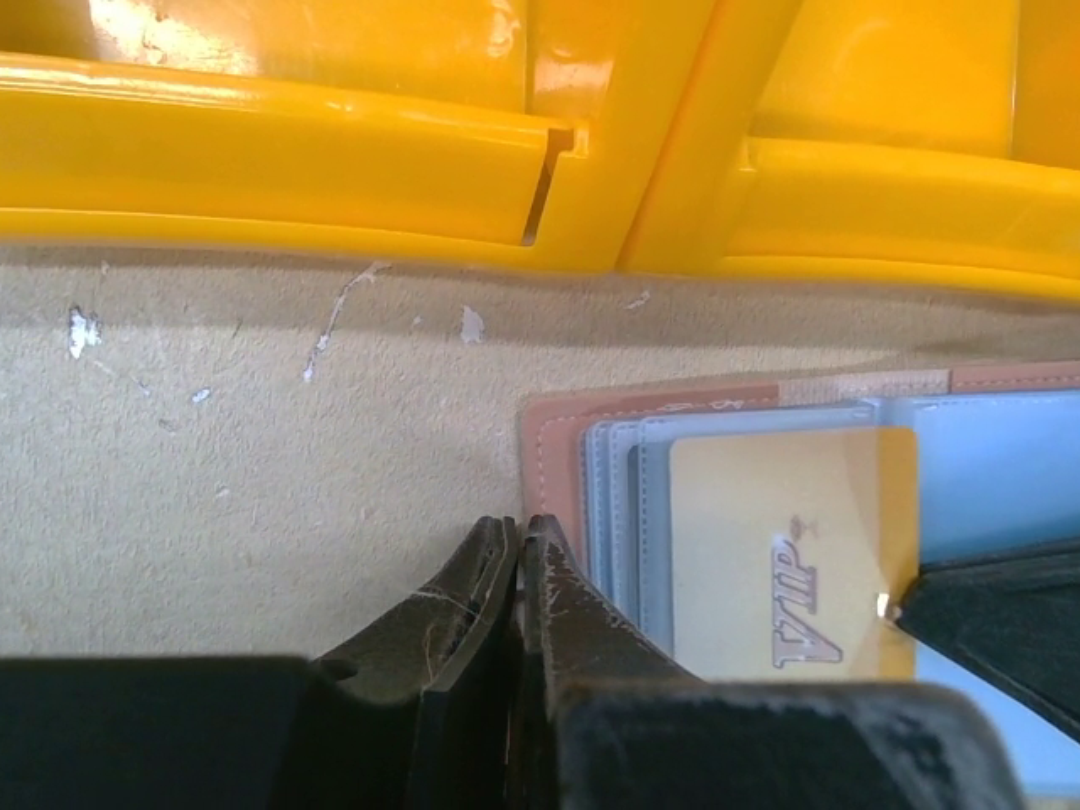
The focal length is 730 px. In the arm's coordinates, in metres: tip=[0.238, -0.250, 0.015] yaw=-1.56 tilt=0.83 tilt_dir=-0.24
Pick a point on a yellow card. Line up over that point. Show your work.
Yellow card: pixel (793, 502)
Going straight down, the gripper lands at: (515, 528)
Gap right in the image ≈ 0.056 m
Gap up in the image ≈ 0.006 m
Image right, in the arm's axes = (cos(yaw), sin(yaw)) = (cos(-1.56), sin(-1.56)) = (0.011, -1.000)
Image up, in the arm's axes = (-sin(yaw), cos(yaw)) = (1.000, 0.011)
Move = gap right × image right + gap up × image up = 0.056 × (0.011, -1.000) + 0.006 × (1.000, 0.011) = (0.007, -0.056) m
New position = tip + move = (0.238, -0.250) + (0.007, -0.056) = (0.245, -0.306) m
Length of the move = √(0.007² + (-0.056)²) = 0.056 m
Already lined up (within 0.02 m)? 0.056 ≥ 0.02, so no
